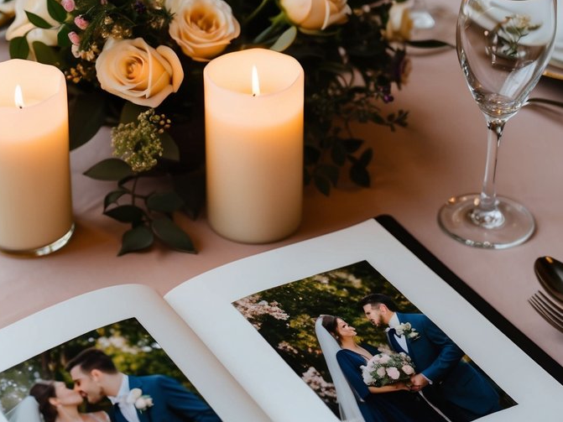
Would you mind estimating how wide the cream pillar candle at (254, 146) is, in m? Return JSON. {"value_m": 0.07}
The cream pillar candle at (254, 146), length end to end, in m? Return JSON. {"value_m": 0.14}
